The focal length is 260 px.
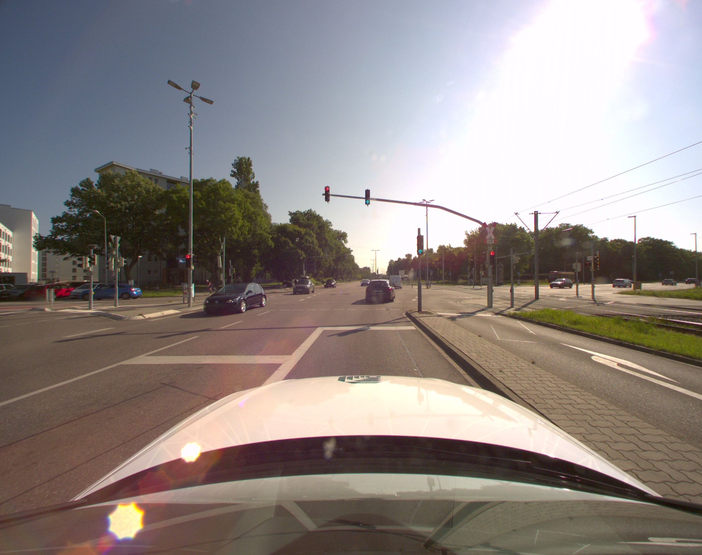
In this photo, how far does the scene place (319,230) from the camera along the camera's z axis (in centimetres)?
5483

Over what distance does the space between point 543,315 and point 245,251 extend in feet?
142

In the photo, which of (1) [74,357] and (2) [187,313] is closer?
(1) [74,357]

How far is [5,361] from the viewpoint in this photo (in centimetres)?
527

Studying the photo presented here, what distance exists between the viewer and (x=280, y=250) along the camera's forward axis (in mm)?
44472

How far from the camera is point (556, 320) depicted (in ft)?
30.2

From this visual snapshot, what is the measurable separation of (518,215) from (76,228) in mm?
53544

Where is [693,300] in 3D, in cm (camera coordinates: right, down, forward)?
(2387, 173, 1857)

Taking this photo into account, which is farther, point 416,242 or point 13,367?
point 416,242

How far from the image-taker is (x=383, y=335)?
6898mm

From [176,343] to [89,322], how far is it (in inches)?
277

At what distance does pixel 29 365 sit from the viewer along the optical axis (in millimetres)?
5030

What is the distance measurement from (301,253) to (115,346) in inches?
1526

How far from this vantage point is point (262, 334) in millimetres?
7296

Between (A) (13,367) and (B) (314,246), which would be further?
(B) (314,246)

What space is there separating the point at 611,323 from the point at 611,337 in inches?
105

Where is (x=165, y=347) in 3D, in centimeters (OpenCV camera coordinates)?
(-441, 164, 608)

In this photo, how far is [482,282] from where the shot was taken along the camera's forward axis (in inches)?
2468

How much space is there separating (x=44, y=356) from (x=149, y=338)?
1.85m

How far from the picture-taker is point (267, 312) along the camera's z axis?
39.9 ft

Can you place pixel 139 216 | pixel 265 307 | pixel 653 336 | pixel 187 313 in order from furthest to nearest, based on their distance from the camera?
pixel 139 216 > pixel 265 307 > pixel 187 313 > pixel 653 336

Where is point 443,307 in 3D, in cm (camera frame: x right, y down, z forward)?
(466, 168, 1403)

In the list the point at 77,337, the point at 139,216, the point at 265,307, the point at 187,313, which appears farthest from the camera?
the point at 139,216
